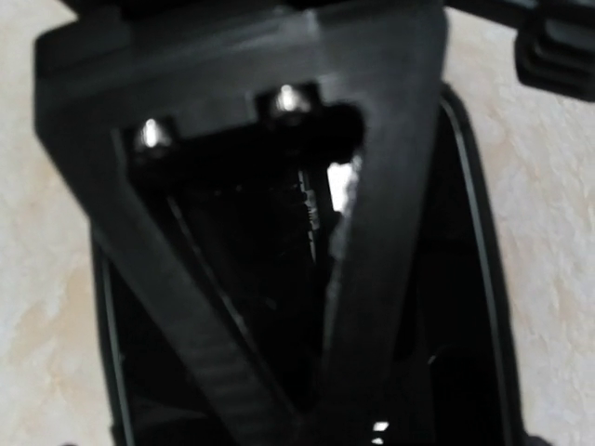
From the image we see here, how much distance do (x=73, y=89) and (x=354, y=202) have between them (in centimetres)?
4.5

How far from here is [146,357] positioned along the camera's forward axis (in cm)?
8.7

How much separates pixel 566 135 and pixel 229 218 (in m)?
0.377

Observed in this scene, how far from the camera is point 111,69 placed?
0.066 m

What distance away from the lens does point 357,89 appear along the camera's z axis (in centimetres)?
6.3

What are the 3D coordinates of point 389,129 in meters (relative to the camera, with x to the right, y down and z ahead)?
(0.013, -0.013, 0.064)

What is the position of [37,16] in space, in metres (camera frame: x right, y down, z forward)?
(-0.142, -0.115, 0.233)

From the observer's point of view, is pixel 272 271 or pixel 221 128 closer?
pixel 221 128

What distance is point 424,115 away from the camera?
0.063 metres

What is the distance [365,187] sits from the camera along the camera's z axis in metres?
0.066

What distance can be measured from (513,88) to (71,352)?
0.365 metres

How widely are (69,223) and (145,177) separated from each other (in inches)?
5.97

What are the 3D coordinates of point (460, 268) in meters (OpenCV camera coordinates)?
(0.029, 0.008, 0.078)

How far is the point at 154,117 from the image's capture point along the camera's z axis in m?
0.067

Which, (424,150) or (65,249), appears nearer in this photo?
(424,150)

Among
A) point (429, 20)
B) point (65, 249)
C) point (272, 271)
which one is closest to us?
point (429, 20)

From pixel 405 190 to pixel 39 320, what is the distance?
17.6cm

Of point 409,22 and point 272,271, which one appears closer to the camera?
point 409,22

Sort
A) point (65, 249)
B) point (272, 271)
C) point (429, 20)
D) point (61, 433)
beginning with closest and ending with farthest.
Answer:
point (429, 20) → point (272, 271) → point (61, 433) → point (65, 249)

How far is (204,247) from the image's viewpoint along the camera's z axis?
0.086m

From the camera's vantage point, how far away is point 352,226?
0.067 meters

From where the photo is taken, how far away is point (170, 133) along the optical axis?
0.225ft

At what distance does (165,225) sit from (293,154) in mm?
24
